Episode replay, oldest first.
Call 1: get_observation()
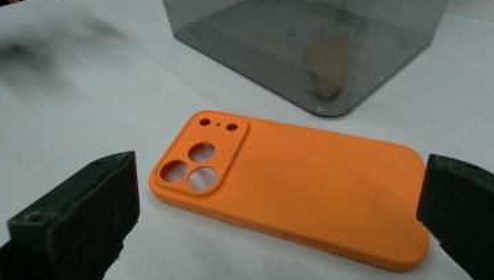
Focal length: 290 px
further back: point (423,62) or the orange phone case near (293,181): point (423,62)
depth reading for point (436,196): 8.3 cm
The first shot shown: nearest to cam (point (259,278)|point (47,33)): point (259,278)
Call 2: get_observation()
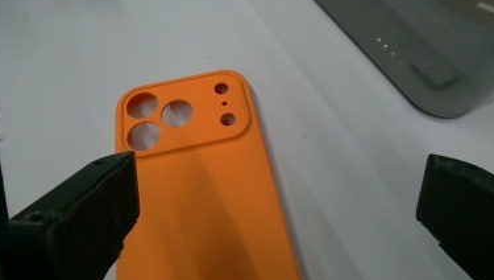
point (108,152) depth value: 15.5 cm
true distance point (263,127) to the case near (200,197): 5.3 cm
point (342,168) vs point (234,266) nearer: point (234,266)
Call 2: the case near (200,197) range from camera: 12.8 cm
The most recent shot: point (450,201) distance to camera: 7.7 cm
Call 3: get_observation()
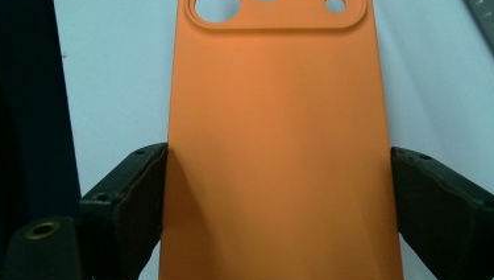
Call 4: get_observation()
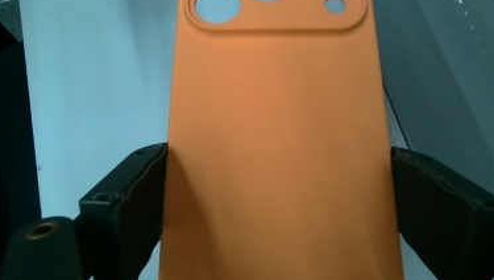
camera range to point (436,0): 17.9 cm
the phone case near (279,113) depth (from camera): 8.4 cm
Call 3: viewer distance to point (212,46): 8.8 cm
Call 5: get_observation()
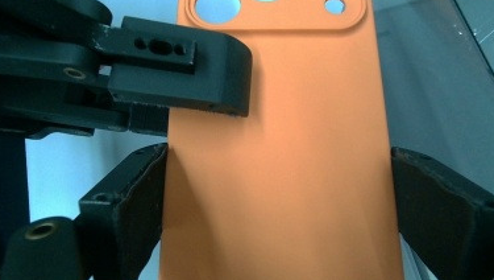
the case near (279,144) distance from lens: 8.3 cm
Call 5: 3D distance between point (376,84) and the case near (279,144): 3.5 cm
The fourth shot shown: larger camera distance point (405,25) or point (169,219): point (405,25)
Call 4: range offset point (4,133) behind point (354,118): 20.2 cm
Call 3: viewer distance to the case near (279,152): 8.2 cm
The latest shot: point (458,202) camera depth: 6.2 cm
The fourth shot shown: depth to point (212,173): 8.2 cm
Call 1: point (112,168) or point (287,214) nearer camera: point (112,168)
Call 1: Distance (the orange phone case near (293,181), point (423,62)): 17.5 cm
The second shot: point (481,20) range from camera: 18.6 cm
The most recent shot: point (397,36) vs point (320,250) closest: point (320,250)
